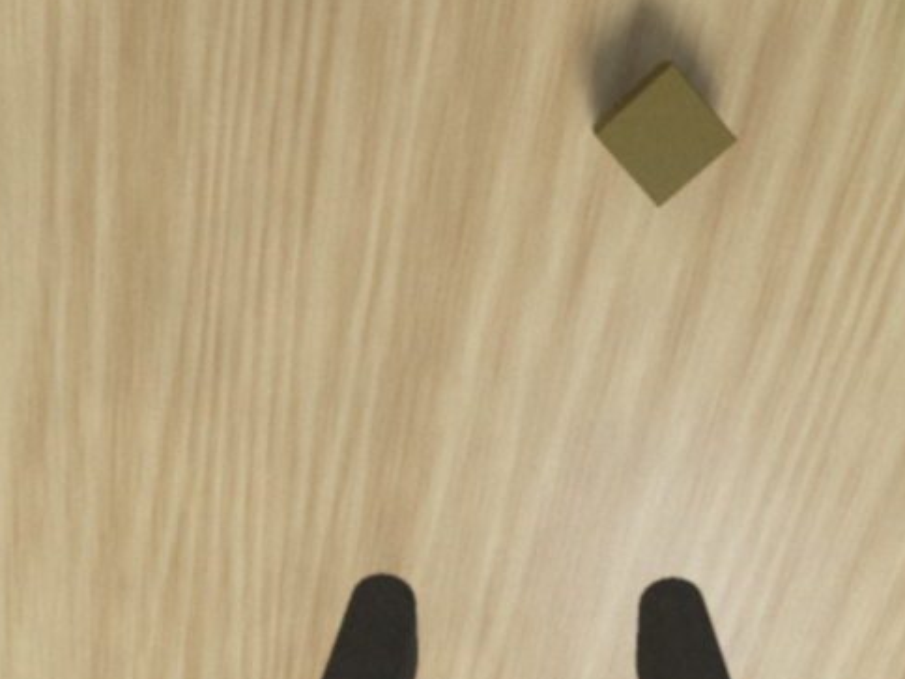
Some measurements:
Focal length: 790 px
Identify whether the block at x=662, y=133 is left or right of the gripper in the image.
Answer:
Looks like right.
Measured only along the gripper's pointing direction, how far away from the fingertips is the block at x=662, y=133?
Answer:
109 millimetres or so.
